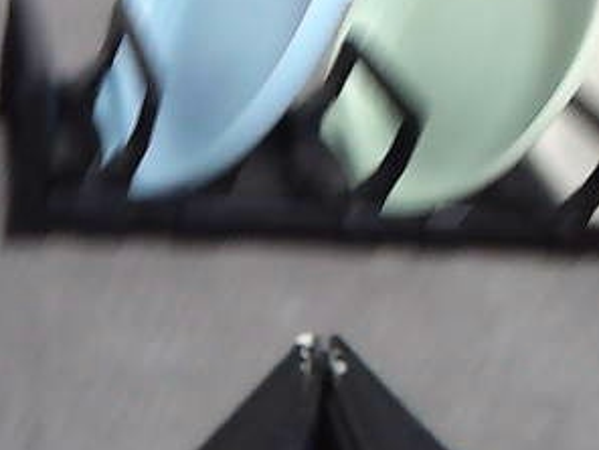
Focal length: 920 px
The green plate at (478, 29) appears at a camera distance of 495 mm.
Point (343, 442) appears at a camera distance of 101 mm.
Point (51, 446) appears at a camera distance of 314 mm.
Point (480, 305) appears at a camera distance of 461 mm.
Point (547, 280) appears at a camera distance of 503 mm.
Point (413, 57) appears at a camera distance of 523 mm.
